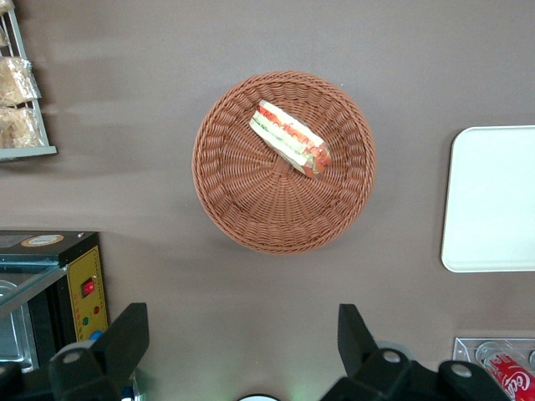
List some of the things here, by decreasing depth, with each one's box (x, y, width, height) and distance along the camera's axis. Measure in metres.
1. white rectangular tray: [441, 125, 94, 147], 0.587 m
2. red soda can: [476, 342, 59, 59], 0.582 m
3. brown wicker basket: [192, 71, 183, 183], 0.575 m
4. packaged bread: [0, 107, 44, 42], 0.533 m
5. gray metal rack: [0, 9, 57, 152], 0.520 m
6. wrapped sandwich: [249, 100, 83, 78], 0.456 m

